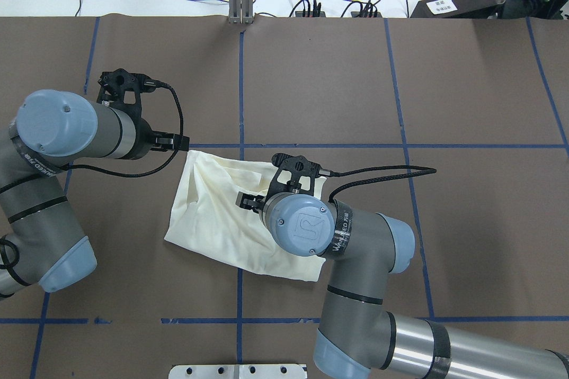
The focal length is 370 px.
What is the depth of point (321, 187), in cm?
84.7
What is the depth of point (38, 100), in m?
0.419
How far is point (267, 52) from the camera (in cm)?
100.2
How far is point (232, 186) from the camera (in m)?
0.793
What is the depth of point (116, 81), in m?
0.571
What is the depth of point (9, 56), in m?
0.980
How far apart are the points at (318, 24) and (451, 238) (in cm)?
66.0
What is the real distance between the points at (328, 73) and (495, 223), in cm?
53.6
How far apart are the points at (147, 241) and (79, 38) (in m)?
0.613
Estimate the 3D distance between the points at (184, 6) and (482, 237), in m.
1.078
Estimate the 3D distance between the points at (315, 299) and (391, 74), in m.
0.618
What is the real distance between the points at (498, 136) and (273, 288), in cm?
67.1
